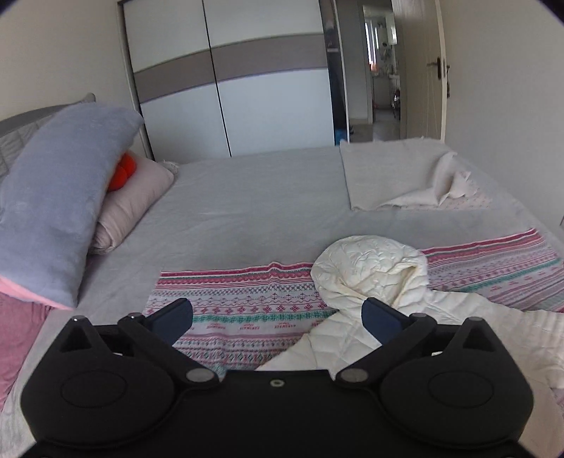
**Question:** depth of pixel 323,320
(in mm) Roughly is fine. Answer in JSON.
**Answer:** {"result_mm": 442}

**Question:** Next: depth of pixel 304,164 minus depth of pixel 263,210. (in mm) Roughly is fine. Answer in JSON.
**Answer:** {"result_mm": 290}

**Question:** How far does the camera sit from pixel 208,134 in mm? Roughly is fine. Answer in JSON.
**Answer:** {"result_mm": 1969}

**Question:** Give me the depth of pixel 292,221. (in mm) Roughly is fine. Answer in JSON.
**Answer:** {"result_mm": 760}

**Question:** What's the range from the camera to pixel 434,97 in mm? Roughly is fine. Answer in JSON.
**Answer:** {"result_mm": 1601}

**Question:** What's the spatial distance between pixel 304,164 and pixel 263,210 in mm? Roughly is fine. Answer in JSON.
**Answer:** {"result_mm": 411}

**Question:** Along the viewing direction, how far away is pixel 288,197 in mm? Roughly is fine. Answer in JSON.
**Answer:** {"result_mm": 886}

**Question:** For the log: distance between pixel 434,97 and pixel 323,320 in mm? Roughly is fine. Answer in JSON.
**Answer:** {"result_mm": 2108}

